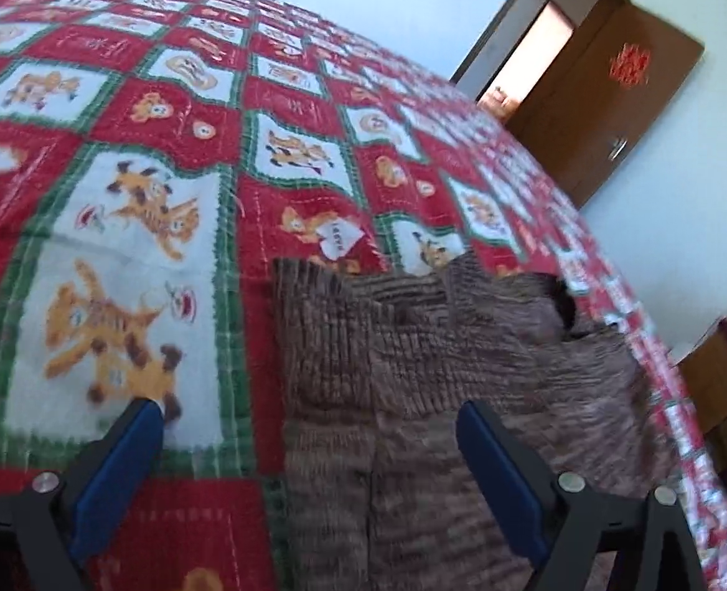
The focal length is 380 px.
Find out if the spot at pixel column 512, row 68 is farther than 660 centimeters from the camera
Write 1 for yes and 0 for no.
0

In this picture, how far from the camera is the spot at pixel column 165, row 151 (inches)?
I'd estimate 6.4 inches.

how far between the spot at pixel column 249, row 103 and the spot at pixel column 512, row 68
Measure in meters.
It comes to 3.997 meters.

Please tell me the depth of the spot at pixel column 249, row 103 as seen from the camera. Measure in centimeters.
About 24.6 centimeters.

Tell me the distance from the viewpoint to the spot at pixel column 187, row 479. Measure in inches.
The spot at pixel column 187, row 479 sits about 3.4 inches away.

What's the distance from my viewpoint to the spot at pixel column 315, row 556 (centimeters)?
The camera is 8.5 centimeters from the spot at pixel column 315, row 556.

